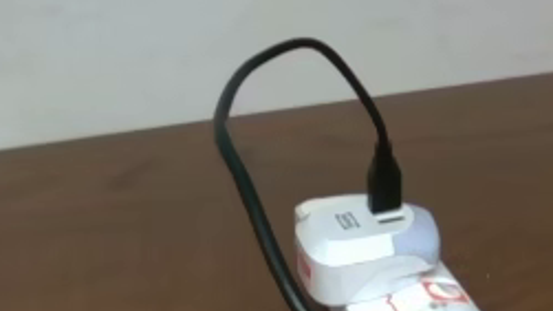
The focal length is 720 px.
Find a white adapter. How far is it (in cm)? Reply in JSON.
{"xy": [369, 252], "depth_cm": 33.8}
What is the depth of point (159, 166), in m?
0.549
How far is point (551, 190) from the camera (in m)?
0.466
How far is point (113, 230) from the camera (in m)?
0.474
